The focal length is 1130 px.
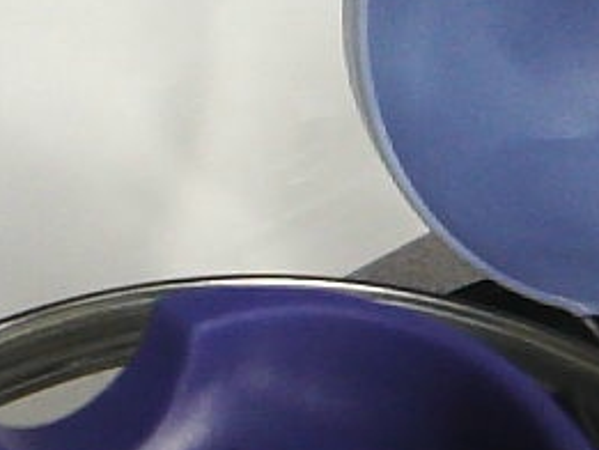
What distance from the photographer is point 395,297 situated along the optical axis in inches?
8.08

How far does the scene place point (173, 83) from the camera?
47.7 cm

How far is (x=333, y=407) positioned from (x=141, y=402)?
0.71 inches

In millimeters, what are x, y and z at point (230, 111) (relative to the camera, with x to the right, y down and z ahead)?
(-31, -51, 505)

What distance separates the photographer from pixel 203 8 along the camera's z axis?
1.544 feet

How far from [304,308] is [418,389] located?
0.013 m

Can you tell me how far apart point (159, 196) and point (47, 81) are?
85 mm

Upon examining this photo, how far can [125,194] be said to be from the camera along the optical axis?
487 mm

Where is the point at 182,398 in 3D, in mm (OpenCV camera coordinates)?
(-11, 16, 105)

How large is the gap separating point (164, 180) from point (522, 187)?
0.740ft

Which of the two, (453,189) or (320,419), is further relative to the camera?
(453,189)

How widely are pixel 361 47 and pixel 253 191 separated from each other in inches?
11.10

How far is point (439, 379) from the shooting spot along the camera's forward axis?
0.107 metres

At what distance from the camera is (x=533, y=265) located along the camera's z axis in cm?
28.6

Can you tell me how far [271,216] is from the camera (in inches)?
21.77

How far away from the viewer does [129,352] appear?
192 mm

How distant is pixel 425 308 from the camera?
0.203 metres

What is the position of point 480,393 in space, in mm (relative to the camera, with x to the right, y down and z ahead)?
(16, 15, 105)

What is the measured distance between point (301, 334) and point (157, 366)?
1.4 centimetres
